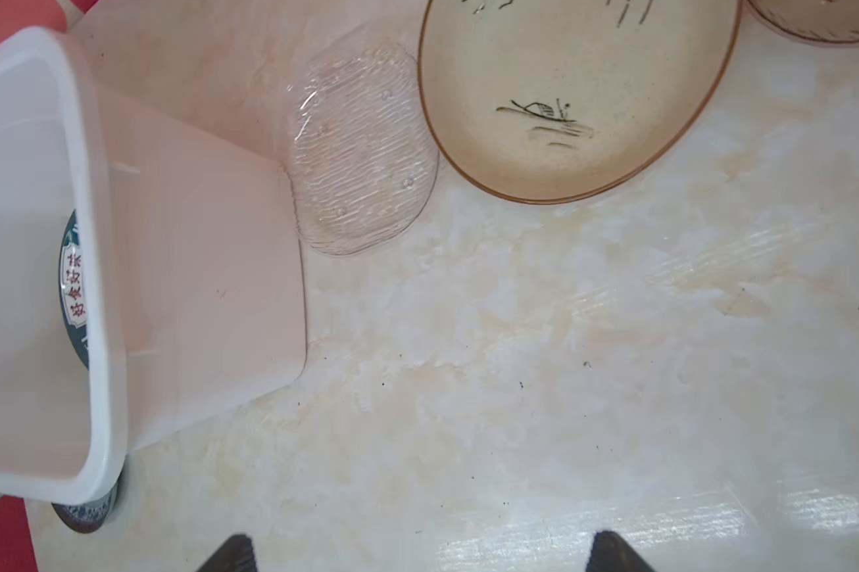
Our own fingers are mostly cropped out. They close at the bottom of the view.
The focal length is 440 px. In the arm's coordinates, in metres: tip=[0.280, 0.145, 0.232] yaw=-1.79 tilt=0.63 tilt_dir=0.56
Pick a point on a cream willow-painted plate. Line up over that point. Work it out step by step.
Cream willow-painted plate: at (582, 25)
Spot straight below the gripper: (566, 374)
Offset right in the image ≈ 0.008 m
Offset up in the image ≈ 0.207 m
Image right, in the arm's axes = (cos(yaw), sin(yaw)) = (cos(-1.79), sin(-1.79)) = (-0.217, -0.976)
Image up, in the arm's axes = (-sin(yaw), cos(yaw)) = (0.976, -0.217)
Move = offset right * image right + offset up * image up = 0.008 * (-0.217, -0.976) + 0.207 * (0.976, -0.217) = (0.200, -0.053) m
New position = tip + move = (0.280, 0.145) + (0.200, -0.053) = (0.480, 0.092) m
Distance to move = sqrt(0.200^2 + (-0.053)^2) = 0.207 m
Lined up before the move (within 0.02 m)? 0.207 >= 0.02, so no
